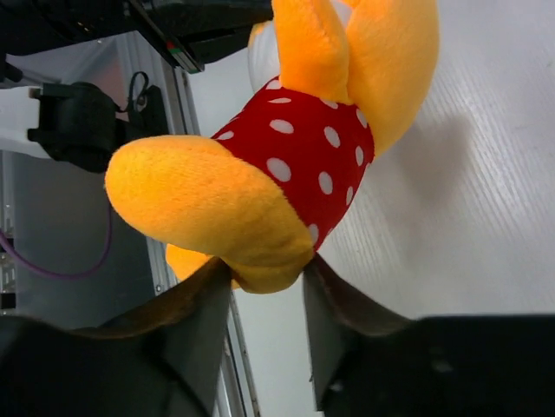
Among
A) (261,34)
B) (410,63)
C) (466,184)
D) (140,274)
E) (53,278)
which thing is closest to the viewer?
(410,63)

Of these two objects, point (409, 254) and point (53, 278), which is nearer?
point (409, 254)

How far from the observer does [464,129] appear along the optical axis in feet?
0.907

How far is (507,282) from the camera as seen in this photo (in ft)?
0.821

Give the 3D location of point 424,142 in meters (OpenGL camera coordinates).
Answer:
(0.125, 0.059, -0.293)

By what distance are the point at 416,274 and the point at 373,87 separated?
0.186m

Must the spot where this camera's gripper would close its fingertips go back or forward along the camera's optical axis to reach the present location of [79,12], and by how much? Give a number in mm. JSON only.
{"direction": "forward", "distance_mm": 42}

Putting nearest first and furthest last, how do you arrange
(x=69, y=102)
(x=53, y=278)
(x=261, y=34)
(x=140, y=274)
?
(x=261, y=34) → (x=69, y=102) → (x=140, y=274) → (x=53, y=278)

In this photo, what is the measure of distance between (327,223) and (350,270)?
0.204 m

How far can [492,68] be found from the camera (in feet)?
0.885

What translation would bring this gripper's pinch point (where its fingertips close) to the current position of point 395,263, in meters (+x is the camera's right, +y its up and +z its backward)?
(0.105, -0.026, -0.146)

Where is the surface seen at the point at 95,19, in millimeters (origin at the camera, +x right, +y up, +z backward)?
(-105, 110, -194)

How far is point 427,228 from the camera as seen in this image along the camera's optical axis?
28.4cm

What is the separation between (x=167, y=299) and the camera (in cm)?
8.9

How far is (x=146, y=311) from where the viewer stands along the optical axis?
0.256 ft

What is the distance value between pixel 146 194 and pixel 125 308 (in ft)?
1.481

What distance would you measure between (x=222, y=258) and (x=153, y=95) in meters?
0.445

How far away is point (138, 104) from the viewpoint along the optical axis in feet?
1.658

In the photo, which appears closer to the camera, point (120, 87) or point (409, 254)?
point (409, 254)

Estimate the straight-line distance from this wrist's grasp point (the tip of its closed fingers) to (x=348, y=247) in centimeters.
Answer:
18.5

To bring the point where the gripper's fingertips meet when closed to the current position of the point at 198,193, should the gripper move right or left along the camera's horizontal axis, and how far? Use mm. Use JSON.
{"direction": "left", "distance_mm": 18}

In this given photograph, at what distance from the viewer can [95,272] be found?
53.9 cm

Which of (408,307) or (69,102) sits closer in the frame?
(408,307)

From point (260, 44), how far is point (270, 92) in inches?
1.69

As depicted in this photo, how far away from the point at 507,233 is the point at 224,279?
0.786ft

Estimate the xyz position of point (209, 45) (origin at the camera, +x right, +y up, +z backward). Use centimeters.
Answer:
(-3.9, 9.2, -19.0)

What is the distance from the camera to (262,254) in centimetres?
11.3
